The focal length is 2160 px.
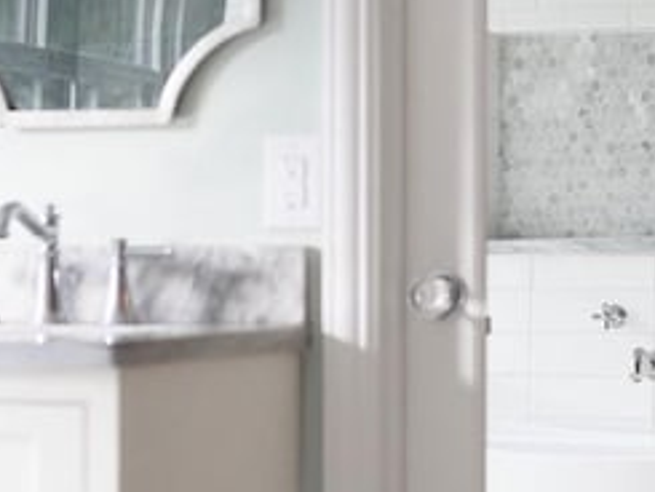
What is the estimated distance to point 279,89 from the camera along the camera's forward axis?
2.71m

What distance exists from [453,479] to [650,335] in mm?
2267

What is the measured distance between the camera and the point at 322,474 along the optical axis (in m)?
2.69

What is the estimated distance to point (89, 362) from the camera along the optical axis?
2.19 meters

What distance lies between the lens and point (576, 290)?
195 inches

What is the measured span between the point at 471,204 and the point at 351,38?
0.25 metres

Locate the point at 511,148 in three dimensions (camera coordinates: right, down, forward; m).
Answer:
(0.43, -0.23, 5.11)

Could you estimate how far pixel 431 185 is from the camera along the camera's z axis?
2.71m

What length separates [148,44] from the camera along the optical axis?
276 centimetres

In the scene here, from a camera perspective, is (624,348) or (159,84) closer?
(159,84)

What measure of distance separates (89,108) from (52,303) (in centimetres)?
26

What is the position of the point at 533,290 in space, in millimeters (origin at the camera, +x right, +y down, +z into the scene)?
(473, 101, 4991)

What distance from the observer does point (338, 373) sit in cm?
267

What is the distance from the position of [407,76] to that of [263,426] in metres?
0.48

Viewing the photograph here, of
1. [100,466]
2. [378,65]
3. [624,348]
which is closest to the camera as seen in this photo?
[100,466]

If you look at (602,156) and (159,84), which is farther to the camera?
(602,156)

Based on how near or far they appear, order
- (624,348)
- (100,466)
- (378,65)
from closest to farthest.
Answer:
(100,466) < (378,65) < (624,348)

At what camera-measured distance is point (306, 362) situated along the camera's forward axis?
269cm

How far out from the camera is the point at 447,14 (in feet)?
8.90

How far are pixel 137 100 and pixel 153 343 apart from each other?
590 millimetres

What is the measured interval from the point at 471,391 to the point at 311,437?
0.21 metres

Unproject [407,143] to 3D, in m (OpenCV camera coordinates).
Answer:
(0.10, -0.13, 2.72)

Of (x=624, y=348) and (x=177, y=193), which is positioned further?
(x=624, y=348)
